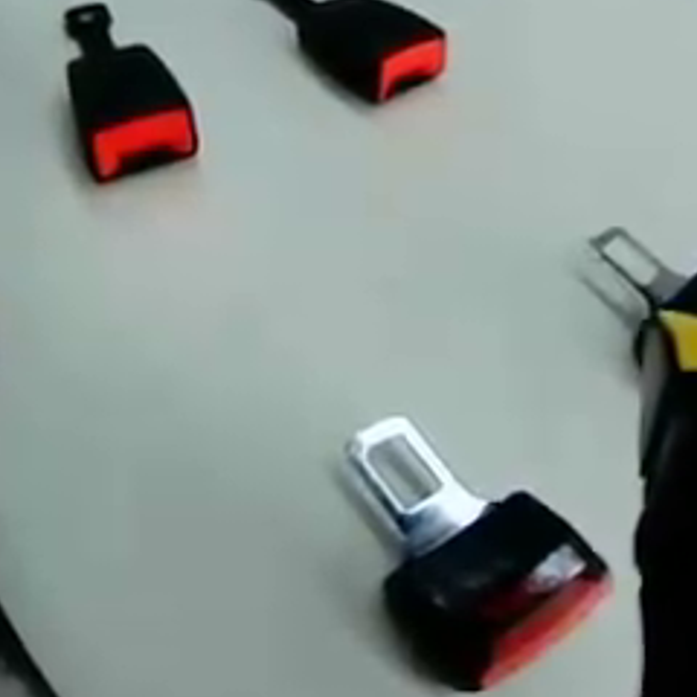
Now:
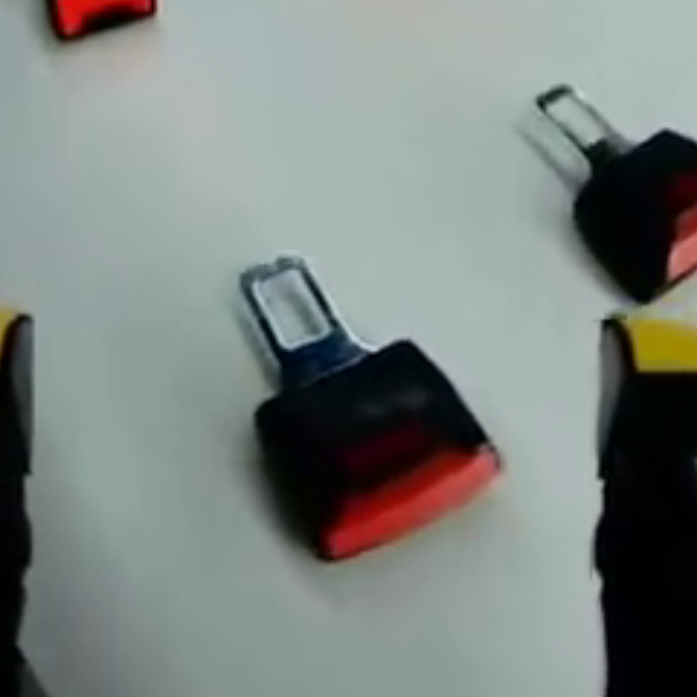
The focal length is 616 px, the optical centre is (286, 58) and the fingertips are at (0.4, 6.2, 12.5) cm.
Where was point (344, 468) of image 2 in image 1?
[485, 617]
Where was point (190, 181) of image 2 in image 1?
[266, 345]
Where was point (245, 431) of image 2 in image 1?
[373, 599]
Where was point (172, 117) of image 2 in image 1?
[234, 274]
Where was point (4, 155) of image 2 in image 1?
[53, 314]
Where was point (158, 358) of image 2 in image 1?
[266, 536]
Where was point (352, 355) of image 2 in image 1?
[471, 512]
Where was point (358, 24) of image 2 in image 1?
[402, 164]
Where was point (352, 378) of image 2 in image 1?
[478, 536]
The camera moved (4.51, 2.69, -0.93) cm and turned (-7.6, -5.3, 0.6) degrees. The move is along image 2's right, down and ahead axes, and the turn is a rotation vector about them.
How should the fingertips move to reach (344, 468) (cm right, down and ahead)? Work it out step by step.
Match in image 1: (485, 617)
Lens distortion: too large to triangulate
Estimated depth ~ 11.1 cm
Right of the camera ~ 1.2 cm
Down from the camera ~ 8.8 cm
Offset = (right, down, depth) - fingertips = (1.2, 8.8, 11.1) - (0.4, 6.2, 12.5) = (0.8, 2.6, -1.4) cm
Between the fingers? no
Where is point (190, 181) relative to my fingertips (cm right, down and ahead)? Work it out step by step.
Match in image 1: (266, 345)
Lens distortion: noticeable, but triangulation still works here
Without the rotation = (266, 345) rotated by (7.6, 5.3, -0.6) degrees = (325, 251)
Shift in x = 325 - 190 = 135 px
Pixels from centre = 325 - 286 = 39 px
Depth = (focal length * move right - pixels from centre * move ahead) / shift = (616 * 4.51 - 39 * (-0.93)) / 135 = (2778.16 - (-36.27)) / 135 = 2814.43 / 135 = 20.8 cm
Right of the camera = (x - centre x) * depth / focal length = (190 - 286) * 20.8 / 616 = -3.2 cm
Down from the camera = (y - centre y) * depth / focal length = (181 - 58) * 20.8 / 616 = 4.2 cm
Offset = (right, down, depth) - fingertips = (-3.2, 4.2, 20.8) - (0.4, 6.2, 12.5) = (-3.6, -2.0, 8.3) cm
Between the fingers? no
